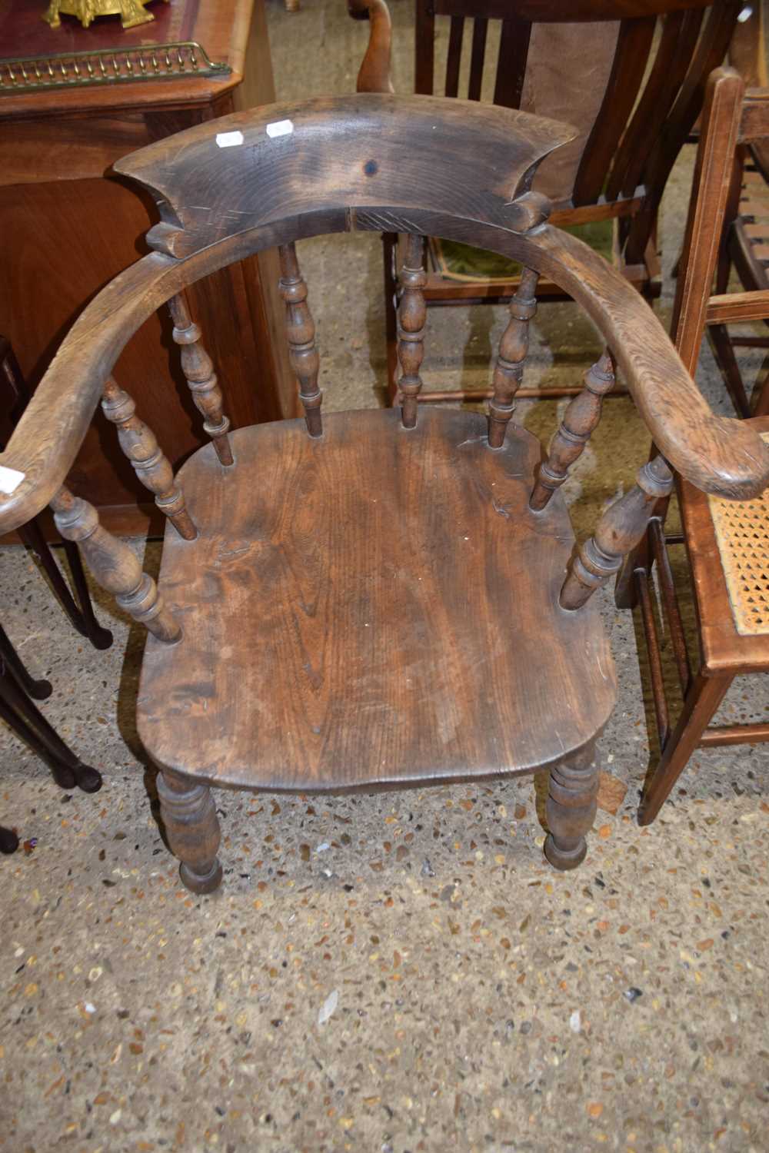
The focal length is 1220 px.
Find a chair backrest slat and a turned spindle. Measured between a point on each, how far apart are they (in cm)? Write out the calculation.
Chair backrest slat: pixel (655, 101), depth ≈ 143.8 cm
Turned spindle: pixel (411, 327), depth ≈ 125.1 cm
Offset in the image plane ≈ 42.2 cm
Depth offset = 143.8 - 125.1 = 18.7 cm
Straight-line distance = √(offset in the image plane² + depth offset²) = √(42.2² + 18.7²) = 46.2 cm
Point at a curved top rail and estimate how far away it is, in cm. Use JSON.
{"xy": [343, 165], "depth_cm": 115.1}
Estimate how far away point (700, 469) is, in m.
0.943
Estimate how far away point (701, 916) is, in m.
1.416
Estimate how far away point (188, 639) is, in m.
1.174
